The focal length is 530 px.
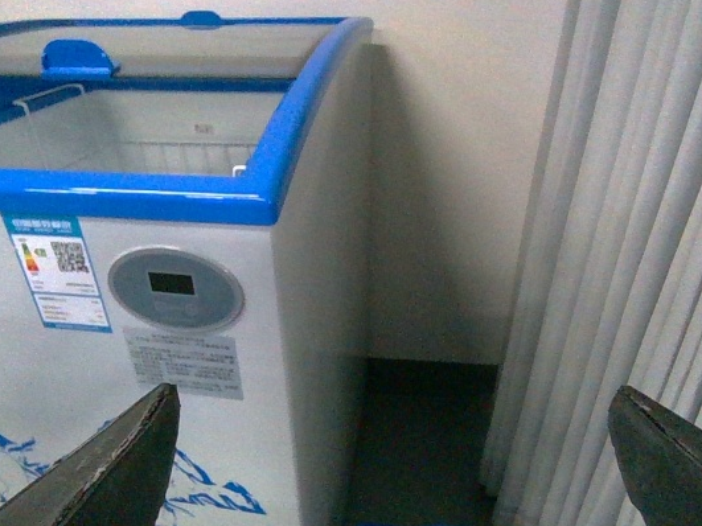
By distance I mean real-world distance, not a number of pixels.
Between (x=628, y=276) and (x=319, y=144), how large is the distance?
36.1cm

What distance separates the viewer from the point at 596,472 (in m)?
0.666

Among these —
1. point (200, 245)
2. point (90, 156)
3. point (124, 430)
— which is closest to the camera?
point (124, 430)

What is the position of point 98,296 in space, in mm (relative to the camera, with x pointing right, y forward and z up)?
(-215, 443, -29)

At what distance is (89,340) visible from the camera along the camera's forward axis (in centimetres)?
46.9

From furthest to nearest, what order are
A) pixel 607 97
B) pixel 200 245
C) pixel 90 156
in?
pixel 90 156 > pixel 607 97 > pixel 200 245

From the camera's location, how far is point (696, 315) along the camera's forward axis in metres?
0.463

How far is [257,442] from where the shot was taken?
50.2 centimetres

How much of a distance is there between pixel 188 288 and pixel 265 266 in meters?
0.071

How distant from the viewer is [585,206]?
2.169 ft

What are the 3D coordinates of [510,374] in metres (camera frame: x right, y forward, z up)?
(0.289, 0.945, -0.203)

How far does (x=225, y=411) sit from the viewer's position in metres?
0.487

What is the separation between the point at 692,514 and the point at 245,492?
21.07 inches

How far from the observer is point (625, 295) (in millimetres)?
576

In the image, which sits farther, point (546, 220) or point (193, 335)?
point (546, 220)

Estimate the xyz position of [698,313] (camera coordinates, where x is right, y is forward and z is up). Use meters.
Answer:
(0.307, 0.461, -0.045)

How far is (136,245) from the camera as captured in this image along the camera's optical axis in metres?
0.412

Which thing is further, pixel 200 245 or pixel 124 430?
pixel 200 245

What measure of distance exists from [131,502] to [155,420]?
1.3 cm

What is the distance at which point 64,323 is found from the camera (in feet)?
1.523

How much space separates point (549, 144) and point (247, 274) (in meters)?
0.535

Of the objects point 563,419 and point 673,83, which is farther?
point 563,419

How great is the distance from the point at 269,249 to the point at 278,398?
0.495 feet
